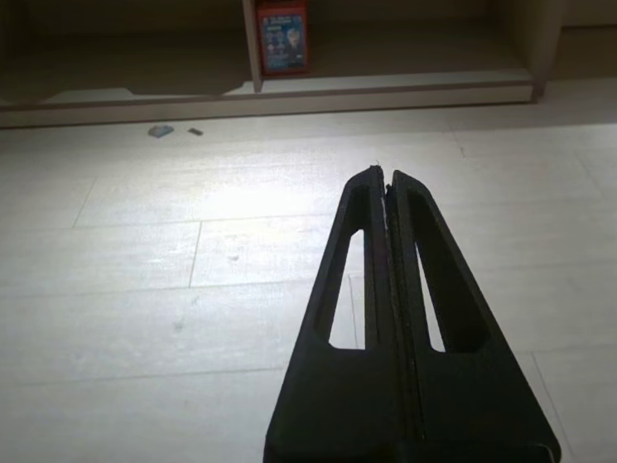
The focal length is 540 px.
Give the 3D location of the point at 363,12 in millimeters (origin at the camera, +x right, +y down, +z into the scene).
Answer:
(191, -749, 1796)

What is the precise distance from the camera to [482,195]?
48.14 inches

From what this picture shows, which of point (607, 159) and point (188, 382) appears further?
point (607, 159)

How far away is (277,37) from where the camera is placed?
1480 millimetres

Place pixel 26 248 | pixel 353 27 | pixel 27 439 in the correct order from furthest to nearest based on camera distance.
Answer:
pixel 353 27, pixel 26 248, pixel 27 439

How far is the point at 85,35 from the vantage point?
1.817 m

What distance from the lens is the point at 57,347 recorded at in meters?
0.974

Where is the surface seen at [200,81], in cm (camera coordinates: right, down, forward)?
(-30.6, -43.2, 154.6)

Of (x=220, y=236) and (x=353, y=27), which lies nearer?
(x=220, y=236)

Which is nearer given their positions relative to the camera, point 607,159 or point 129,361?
point 129,361

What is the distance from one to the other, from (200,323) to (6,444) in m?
0.341

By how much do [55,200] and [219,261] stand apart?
1.526 ft

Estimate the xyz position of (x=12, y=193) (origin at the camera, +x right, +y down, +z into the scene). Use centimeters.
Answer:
(-70.4, -9.2, 131.3)

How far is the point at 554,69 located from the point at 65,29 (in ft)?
5.314

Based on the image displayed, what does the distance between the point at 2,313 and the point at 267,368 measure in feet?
1.725

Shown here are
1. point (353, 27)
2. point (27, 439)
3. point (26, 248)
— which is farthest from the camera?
point (353, 27)

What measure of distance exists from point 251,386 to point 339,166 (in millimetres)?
627

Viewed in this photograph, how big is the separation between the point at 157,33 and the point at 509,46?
45.05 inches

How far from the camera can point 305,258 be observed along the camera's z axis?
109.8 centimetres

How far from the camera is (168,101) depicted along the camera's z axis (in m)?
1.485

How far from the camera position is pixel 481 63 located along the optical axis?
155.3cm

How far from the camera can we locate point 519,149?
1.353m

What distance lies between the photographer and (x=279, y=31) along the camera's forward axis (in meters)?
1.470
